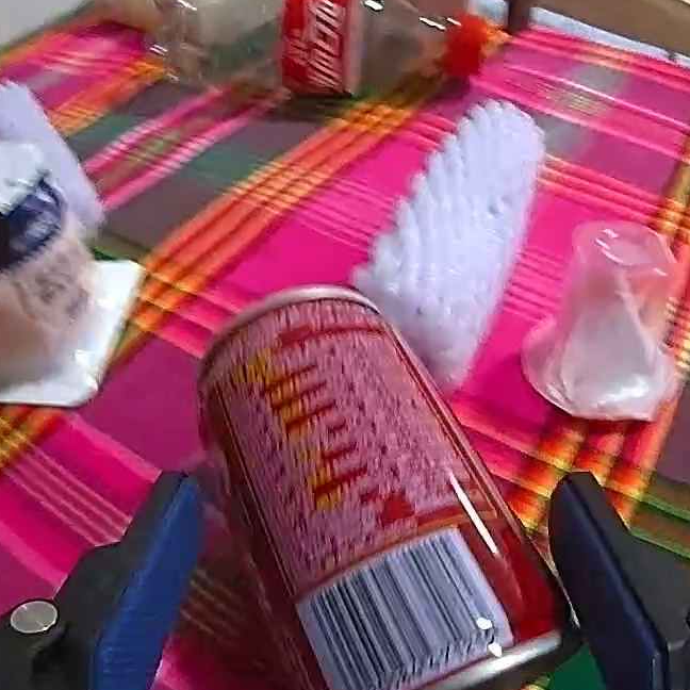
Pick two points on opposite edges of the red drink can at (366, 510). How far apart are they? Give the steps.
True span ≈ 4.4 cm
Endpoints: (250, 571), (475, 453)
Apparent span = √((475 - 250)² + (571 - 453)²) = 254 px
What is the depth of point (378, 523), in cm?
9.8
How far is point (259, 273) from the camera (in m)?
0.209
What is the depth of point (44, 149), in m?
0.220
